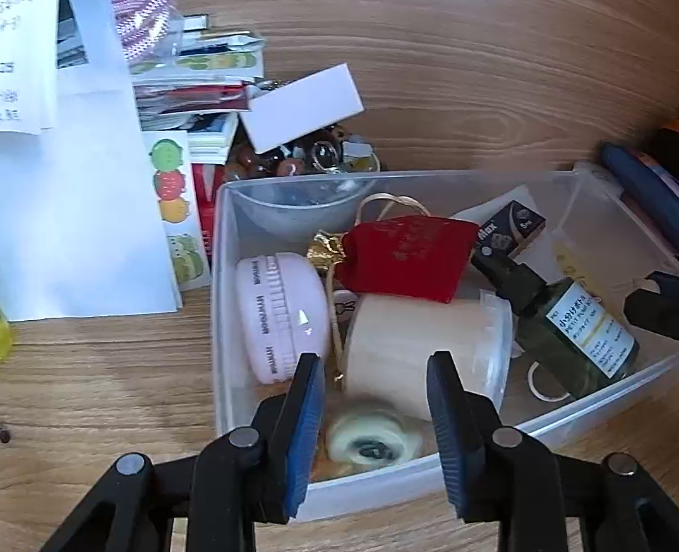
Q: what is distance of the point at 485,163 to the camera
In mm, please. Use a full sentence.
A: The distance from the camera to the point at 485,163 is 350 millimeters.
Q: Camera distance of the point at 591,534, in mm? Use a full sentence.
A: The point at 591,534 lies at roughly 54 millimeters from the camera.
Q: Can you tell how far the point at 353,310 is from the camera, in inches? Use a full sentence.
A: The depth of the point at 353,310 is 6.7 inches.
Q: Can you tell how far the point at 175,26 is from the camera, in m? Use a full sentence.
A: From the lens, the point at 175,26 is about 0.168 meters away.
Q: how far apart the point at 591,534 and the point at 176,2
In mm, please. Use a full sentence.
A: The distance from the point at 591,534 to the point at 176,2 is 334 millimeters.
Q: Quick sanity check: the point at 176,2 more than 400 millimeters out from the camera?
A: nope
